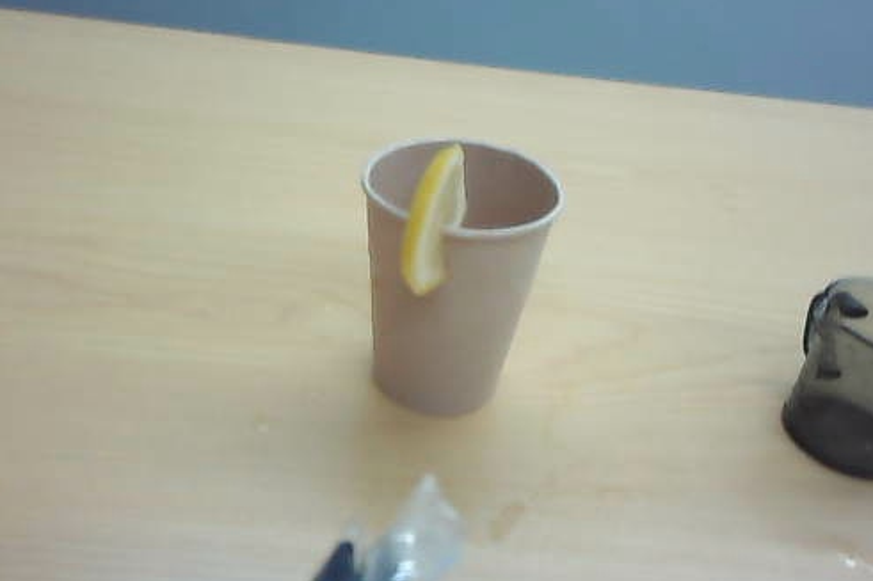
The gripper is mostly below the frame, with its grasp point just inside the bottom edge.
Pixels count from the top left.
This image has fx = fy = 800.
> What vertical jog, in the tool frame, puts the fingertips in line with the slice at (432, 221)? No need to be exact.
Move the gripper 0.03m down.
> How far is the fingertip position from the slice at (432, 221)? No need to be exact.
About 0.16m straight-line.
